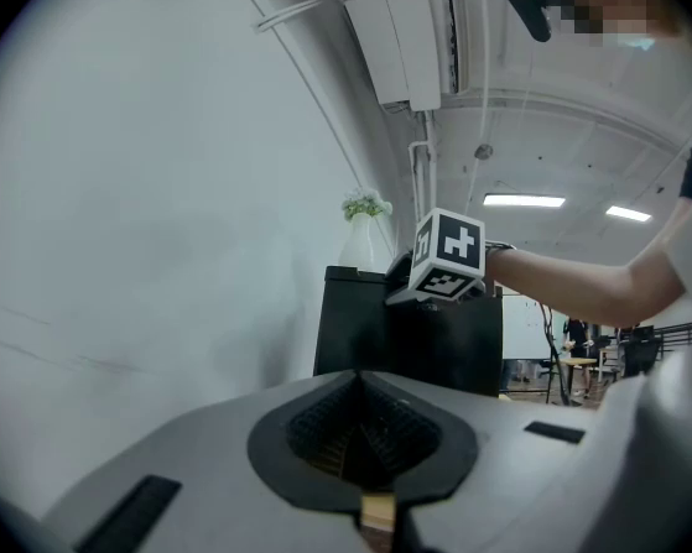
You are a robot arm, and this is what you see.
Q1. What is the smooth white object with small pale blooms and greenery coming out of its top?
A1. It is a vase holding flowers.

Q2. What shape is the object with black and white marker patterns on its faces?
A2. A cube

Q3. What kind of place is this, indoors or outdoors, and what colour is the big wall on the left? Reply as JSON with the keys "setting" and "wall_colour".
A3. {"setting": "indoors", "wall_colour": "white"}

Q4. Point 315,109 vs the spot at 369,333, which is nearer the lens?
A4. spot at 369,333

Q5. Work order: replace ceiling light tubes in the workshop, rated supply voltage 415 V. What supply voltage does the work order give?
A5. The work order gives a supply voltage of 415 V.

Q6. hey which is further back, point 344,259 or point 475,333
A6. point 344,259

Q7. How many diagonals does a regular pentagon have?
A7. Five diagonals

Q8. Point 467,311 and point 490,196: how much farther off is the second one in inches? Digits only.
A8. 66.2

